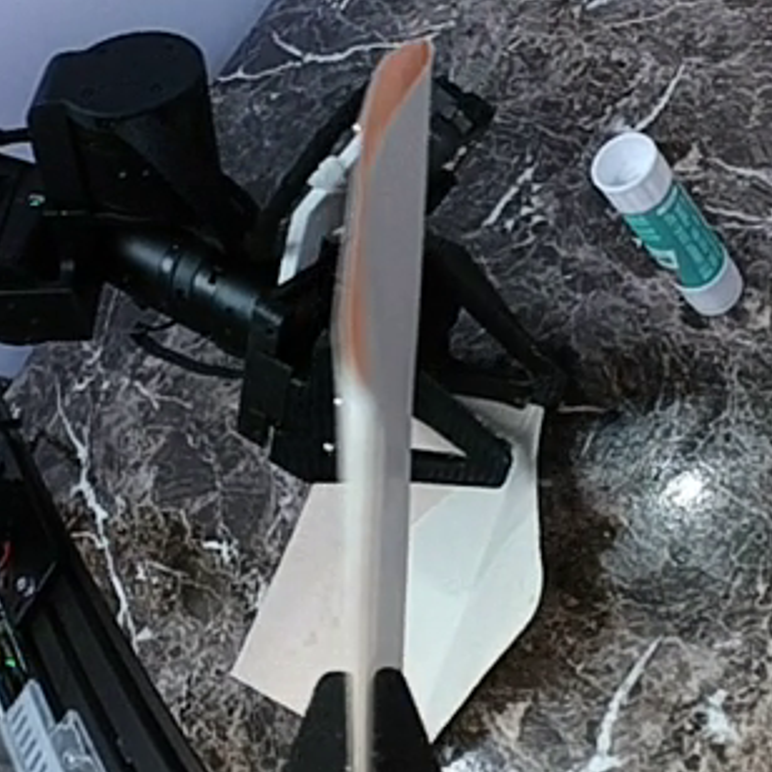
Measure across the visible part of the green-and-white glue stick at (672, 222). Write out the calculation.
True size ≈ 2.2 cm
Edges: (645, 244), (695, 205)
Size in pixels = √((695 - 645)² + (244 - 205)²) = 63 px
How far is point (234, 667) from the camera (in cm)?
38.4
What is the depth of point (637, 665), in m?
0.264
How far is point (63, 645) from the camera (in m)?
0.480
